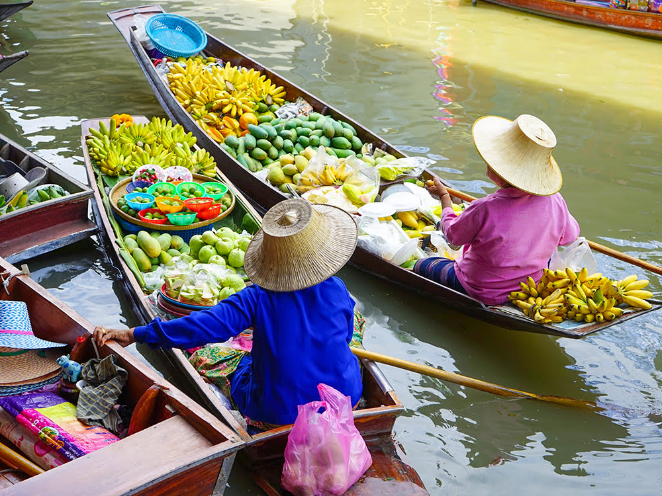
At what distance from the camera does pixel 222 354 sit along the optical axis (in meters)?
3.34

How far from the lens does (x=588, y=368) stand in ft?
12.5

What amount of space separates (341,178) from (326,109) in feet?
3.96

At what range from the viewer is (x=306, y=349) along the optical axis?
2550 mm

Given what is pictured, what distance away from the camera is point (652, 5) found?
1048cm

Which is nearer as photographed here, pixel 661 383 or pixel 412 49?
pixel 661 383

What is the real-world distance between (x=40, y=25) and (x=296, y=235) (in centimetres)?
942

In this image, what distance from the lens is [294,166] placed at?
208 inches

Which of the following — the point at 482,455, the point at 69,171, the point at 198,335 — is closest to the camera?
the point at 198,335

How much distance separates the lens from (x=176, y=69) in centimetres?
661

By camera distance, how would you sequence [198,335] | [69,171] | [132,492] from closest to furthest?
[132,492] < [198,335] < [69,171]

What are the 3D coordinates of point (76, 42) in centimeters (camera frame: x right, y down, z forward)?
(-373, -302, 938)

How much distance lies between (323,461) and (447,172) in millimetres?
4236

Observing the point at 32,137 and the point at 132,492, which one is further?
the point at 32,137

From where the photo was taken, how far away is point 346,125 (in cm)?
581

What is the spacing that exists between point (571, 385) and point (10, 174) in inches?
174

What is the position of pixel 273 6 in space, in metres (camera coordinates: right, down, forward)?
(-1.09, -4.56, 11.96)

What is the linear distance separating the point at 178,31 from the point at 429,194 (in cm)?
415

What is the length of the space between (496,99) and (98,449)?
6920 mm

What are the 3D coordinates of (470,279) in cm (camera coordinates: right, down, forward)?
(87, 20, 390)

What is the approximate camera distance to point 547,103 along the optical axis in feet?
25.7

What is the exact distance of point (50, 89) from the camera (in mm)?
7821

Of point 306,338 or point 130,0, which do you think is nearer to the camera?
point 306,338
